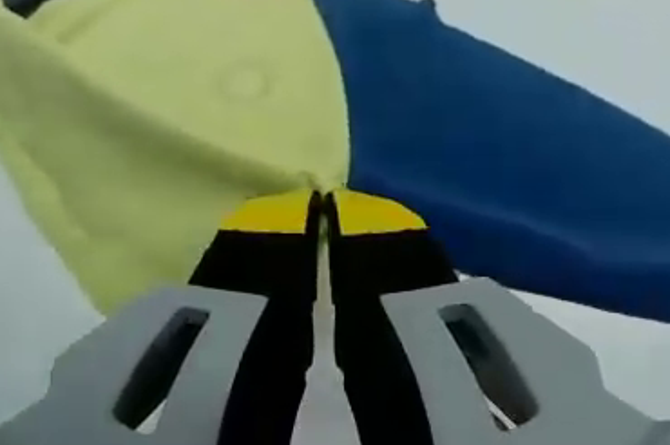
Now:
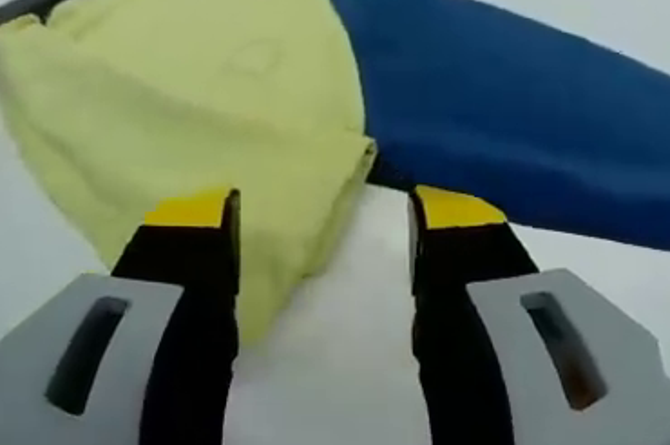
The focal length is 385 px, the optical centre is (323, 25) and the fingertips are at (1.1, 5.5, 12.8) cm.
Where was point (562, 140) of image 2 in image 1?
[548, 199]
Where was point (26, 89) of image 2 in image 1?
[8, 92]
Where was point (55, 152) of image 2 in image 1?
[34, 165]
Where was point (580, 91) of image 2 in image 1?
[572, 147]
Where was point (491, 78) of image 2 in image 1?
[483, 127]
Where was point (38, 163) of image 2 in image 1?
[18, 174]
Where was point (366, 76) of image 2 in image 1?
[355, 112]
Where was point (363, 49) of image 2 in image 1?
[353, 81]
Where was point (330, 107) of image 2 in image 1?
[316, 143]
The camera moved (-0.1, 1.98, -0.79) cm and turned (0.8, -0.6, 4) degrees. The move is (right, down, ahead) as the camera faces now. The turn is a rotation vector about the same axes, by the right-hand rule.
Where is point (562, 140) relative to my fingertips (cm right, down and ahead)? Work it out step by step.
Same point in image 1: (548, 199)
Lens distortion: too large to triangulate
Estimated depth ≈ 14.2 cm
Right of the camera ≈ 10.6 cm
Down from the camera ≈ 5.1 cm
From the fingertips = (right, down, depth) - fingertips = (10.6, 5.1, 14.2) - (1.1, 5.5, 12.8) = (9.5, -0.4, 1.4) cm
Is that point where the fingertips would close? no
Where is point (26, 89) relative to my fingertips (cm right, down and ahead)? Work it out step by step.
Same point in image 1: (8, 92)
Lens distortion: too large to triangulate
Estimated depth ≈ 22.9 cm
Right of the camera ≈ -23.0 cm
Down from the camera ≈ 5.0 cm
From the fingertips = (right, down, depth) - fingertips = (-23.0, 5.0, 22.9) - (1.1, 5.5, 12.8) = (-24.1, -0.5, 10.1) cm
Is that point where the fingertips would close? no
